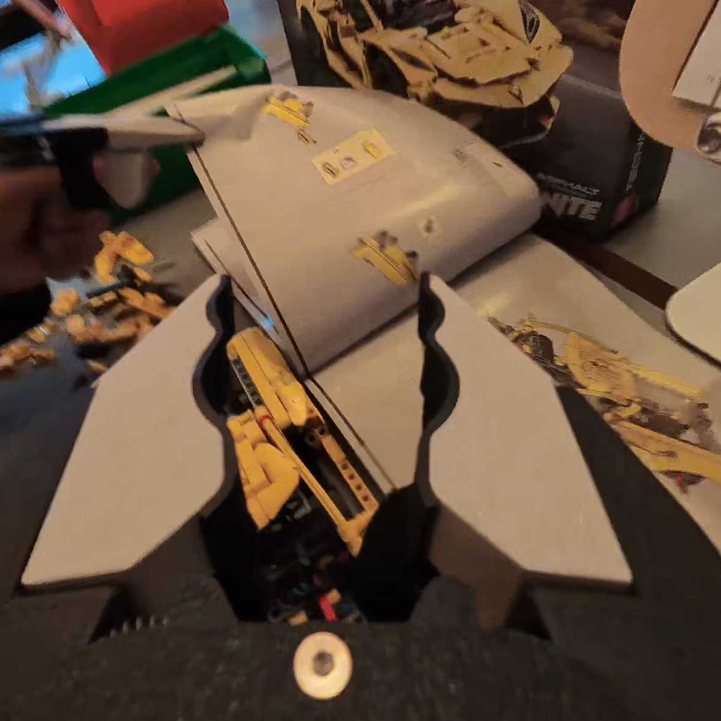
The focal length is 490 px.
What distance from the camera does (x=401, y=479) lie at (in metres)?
0.28

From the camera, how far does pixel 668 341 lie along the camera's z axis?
306 millimetres

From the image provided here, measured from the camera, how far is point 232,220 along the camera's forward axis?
12.40 inches

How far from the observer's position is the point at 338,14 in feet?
1.38

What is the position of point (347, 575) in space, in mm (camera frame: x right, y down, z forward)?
(-8, 102, 243)

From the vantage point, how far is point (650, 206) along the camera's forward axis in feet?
1.24

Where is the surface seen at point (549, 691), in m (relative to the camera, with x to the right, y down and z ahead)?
(0.018, 0.032, 0.051)

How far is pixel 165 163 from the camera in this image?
529 millimetres

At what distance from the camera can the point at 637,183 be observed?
34.4 centimetres

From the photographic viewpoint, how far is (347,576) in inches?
9.56

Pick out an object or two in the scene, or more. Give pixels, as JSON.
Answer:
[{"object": "yellow model", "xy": [285, 441]}]
